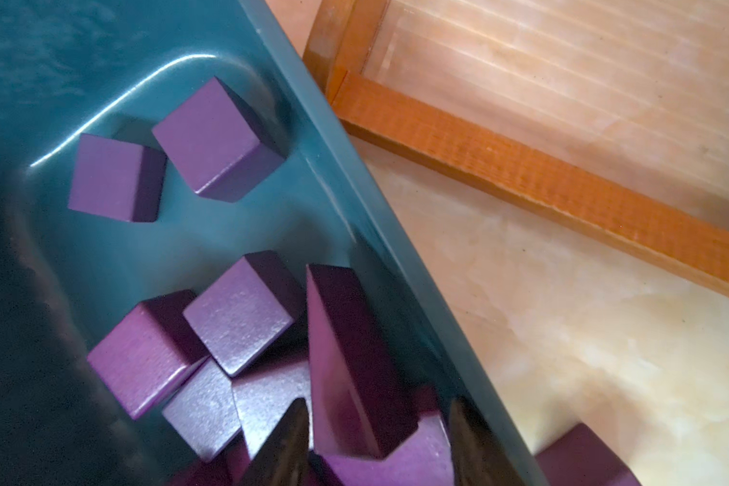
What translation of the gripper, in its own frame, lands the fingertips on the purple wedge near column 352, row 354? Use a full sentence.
My fingers reach the purple wedge near column 352, row 354 once I move 0.8 cm to the left, 1.1 cm up and 1.2 cm forward.

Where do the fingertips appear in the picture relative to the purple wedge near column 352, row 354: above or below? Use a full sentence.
In the picture, the fingertips are below the purple wedge near column 352, row 354.

